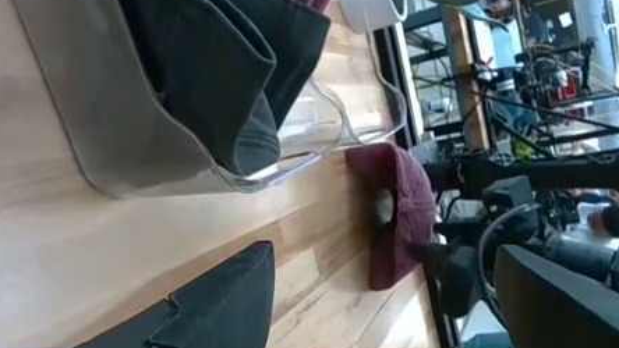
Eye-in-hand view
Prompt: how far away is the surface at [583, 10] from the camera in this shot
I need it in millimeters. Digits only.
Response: 4332

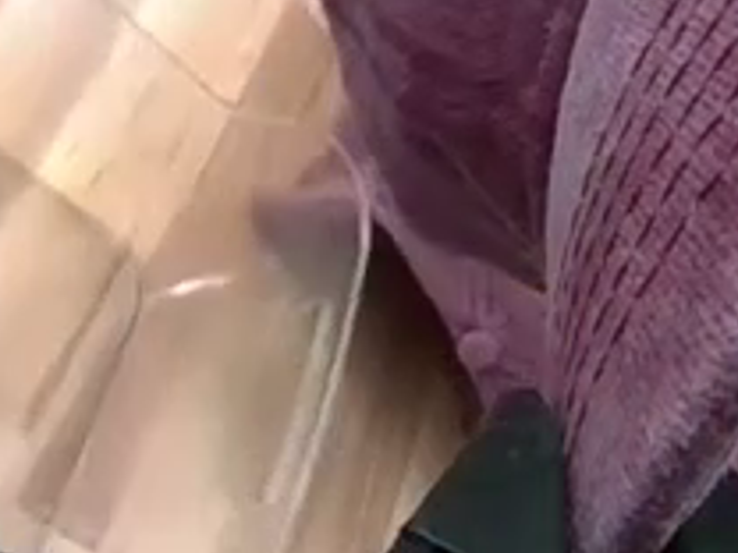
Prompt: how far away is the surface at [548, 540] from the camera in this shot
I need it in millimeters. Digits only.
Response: 75

